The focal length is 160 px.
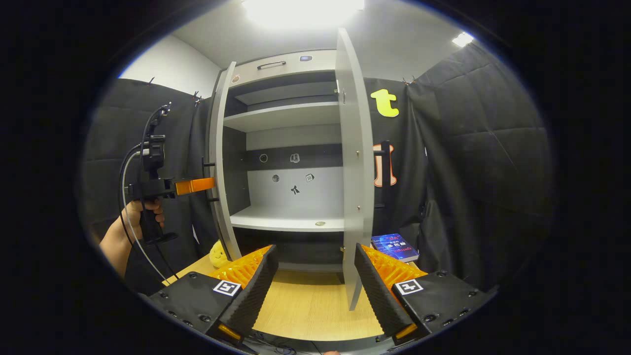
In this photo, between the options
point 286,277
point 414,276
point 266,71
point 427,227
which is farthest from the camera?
point 427,227

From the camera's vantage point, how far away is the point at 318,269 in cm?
21.3

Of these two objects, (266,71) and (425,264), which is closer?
(266,71)

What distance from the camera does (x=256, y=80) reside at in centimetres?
17.5

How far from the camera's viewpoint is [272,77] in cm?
17.5

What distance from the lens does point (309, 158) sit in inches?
12.13

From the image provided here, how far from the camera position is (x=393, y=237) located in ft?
0.982

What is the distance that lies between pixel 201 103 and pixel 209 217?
1.313 ft

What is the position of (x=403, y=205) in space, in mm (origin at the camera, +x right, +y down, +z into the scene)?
(252, 79, 405)

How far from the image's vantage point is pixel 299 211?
0.952 feet

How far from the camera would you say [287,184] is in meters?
0.321

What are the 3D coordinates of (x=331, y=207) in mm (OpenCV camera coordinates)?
(30, 59, 308)

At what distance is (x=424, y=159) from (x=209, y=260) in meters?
0.606

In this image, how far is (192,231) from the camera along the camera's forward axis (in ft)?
1.099

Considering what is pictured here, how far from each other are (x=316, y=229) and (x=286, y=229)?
4.3cm

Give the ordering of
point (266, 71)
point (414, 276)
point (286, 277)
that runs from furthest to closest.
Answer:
point (286, 277) → point (266, 71) → point (414, 276)

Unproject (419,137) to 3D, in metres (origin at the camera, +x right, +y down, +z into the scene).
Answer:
(0.291, -0.139, 0.361)

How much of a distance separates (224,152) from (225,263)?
0.226 metres

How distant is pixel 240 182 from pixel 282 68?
250mm

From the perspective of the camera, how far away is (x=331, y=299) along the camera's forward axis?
0.599ft

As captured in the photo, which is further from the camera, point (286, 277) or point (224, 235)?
point (286, 277)

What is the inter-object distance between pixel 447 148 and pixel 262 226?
0.424 metres

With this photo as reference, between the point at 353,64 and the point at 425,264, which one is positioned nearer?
the point at 353,64
